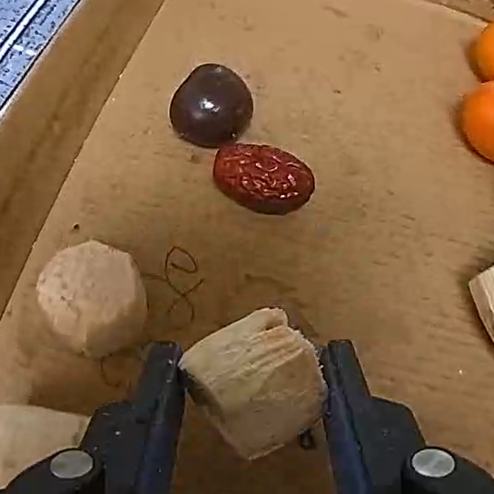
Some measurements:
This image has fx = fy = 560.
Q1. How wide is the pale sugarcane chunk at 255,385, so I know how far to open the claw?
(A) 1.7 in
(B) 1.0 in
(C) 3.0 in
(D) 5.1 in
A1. (B)

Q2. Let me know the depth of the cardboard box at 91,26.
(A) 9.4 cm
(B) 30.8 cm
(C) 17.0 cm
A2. (C)

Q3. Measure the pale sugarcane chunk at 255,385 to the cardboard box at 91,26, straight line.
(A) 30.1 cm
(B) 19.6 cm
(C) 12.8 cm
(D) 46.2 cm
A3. (C)

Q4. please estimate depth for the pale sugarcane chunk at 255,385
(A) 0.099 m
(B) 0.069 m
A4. (A)

